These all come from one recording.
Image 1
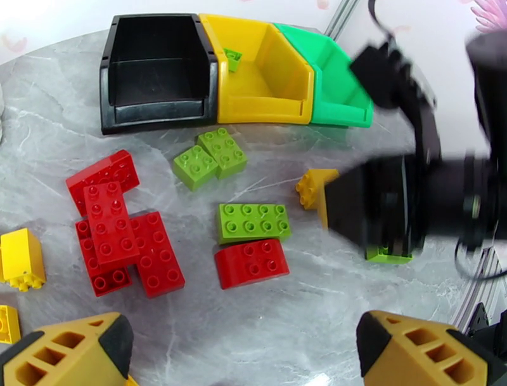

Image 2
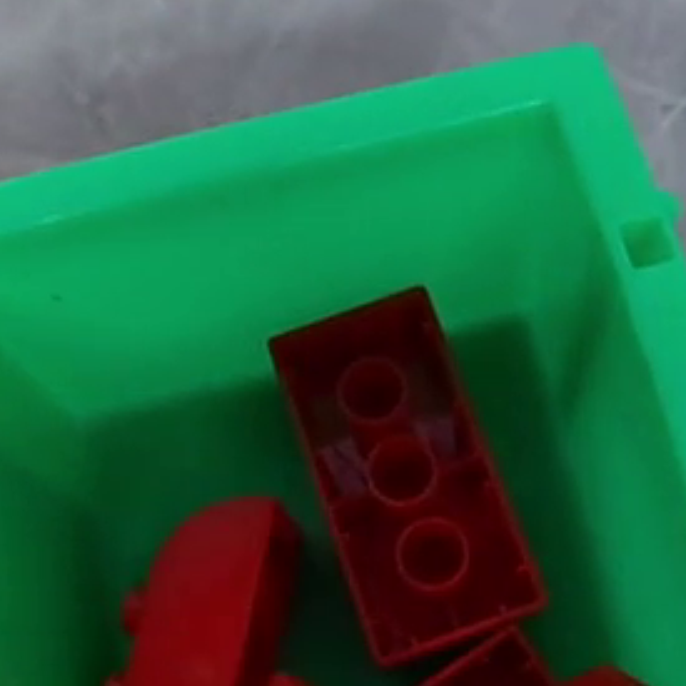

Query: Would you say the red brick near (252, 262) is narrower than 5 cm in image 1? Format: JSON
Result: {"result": true}
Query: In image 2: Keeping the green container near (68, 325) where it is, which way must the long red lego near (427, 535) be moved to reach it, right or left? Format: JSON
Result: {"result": "left"}
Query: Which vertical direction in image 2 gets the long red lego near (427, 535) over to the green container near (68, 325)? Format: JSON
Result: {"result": "up"}
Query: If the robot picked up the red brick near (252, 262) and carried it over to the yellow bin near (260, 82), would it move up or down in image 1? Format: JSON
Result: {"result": "up"}
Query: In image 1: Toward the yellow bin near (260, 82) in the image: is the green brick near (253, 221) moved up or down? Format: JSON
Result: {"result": "up"}
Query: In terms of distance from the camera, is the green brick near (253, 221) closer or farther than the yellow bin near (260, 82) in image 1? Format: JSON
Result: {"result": "closer"}
